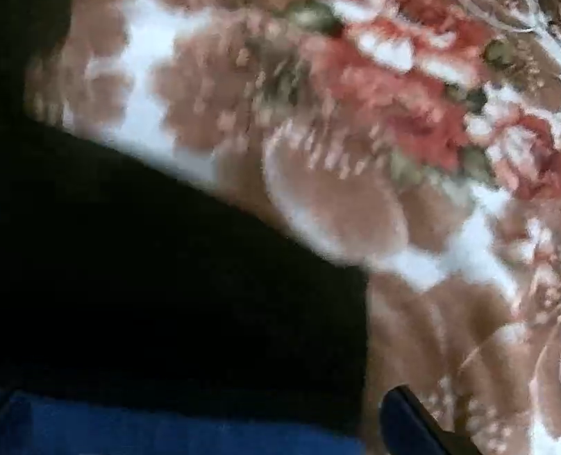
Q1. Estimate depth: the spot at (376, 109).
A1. 11.5 inches.

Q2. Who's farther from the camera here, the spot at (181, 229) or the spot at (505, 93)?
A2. The spot at (505, 93).

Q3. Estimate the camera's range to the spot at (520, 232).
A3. 10.6 inches.

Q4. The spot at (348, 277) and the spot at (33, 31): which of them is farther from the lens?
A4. The spot at (33, 31).

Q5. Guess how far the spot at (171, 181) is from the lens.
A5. 8.1 inches.

